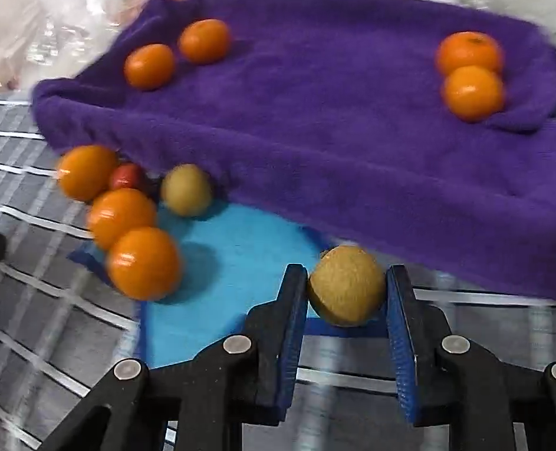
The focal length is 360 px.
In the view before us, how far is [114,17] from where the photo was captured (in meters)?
0.321

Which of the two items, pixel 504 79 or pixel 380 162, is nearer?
pixel 380 162

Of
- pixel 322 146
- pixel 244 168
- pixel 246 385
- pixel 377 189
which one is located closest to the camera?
pixel 246 385

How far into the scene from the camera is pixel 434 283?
0.456ft

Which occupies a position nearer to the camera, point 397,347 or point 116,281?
point 397,347

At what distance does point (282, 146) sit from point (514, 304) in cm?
11.8

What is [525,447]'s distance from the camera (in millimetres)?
85

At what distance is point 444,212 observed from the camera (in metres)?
0.124

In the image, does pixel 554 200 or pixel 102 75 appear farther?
pixel 102 75

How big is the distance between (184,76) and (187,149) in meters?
0.124

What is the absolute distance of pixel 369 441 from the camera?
0.108m

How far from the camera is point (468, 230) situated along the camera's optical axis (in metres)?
0.122

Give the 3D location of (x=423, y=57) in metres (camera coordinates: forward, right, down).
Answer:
(0.233, 0.105, -0.124)

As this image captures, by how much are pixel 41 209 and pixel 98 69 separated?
0.398ft

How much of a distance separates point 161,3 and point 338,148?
24.4cm

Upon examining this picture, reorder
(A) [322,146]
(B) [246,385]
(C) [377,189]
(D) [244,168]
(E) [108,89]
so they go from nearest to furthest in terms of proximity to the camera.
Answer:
(B) [246,385]
(C) [377,189]
(D) [244,168]
(A) [322,146]
(E) [108,89]

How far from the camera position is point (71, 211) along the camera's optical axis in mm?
205

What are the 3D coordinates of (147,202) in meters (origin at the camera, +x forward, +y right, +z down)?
(0.170, -0.064, -0.010)

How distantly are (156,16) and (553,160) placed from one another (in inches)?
13.21

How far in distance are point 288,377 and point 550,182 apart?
12.3 cm

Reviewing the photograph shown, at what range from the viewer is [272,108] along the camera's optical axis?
0.723ft

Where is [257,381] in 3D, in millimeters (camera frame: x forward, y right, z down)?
(75, -5, 34)

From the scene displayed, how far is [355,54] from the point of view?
0.248 metres
